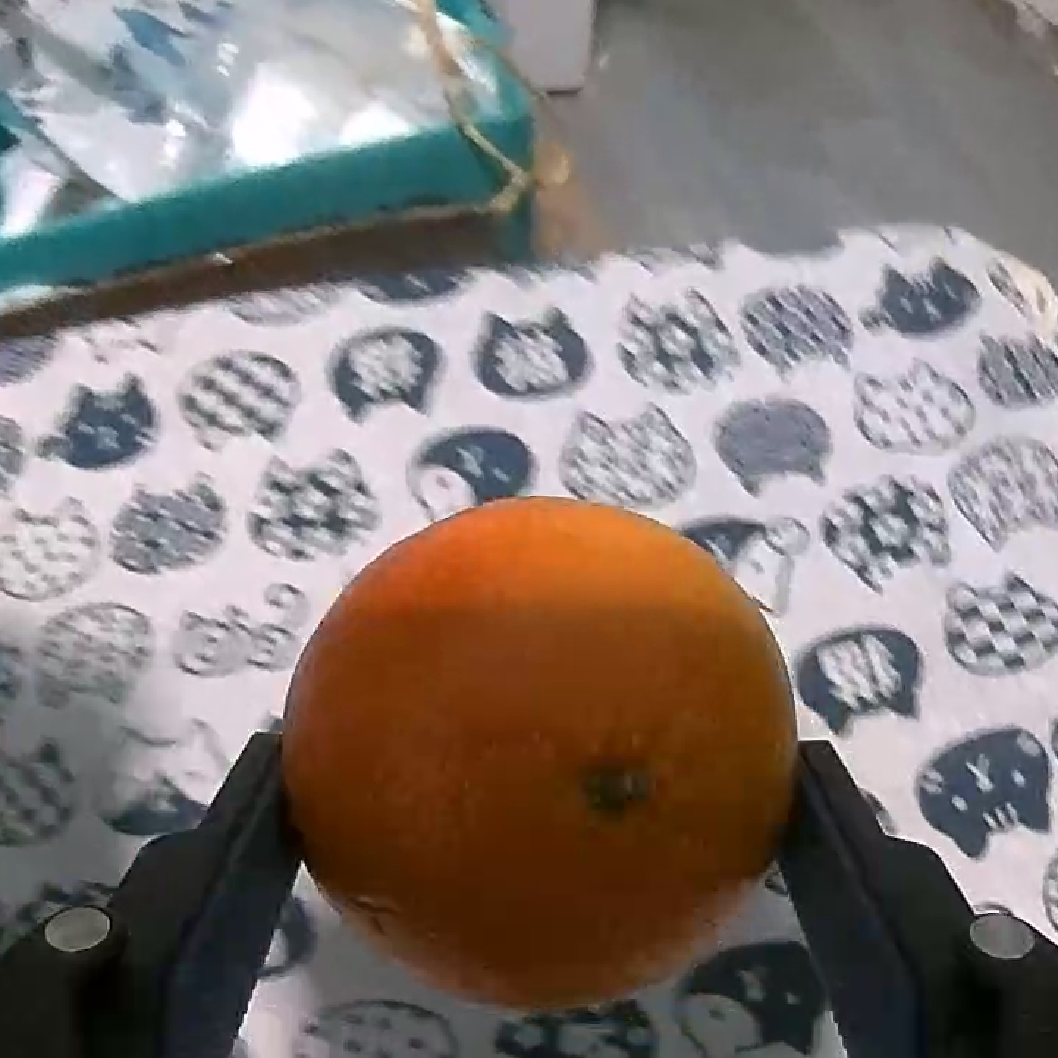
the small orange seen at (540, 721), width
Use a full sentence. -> Width-wise, the small orange seen at (540, 721) comes in at 2.3 in.
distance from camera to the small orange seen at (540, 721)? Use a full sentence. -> Looking through the camera, the small orange seen at (540, 721) is about 3.6 in away.
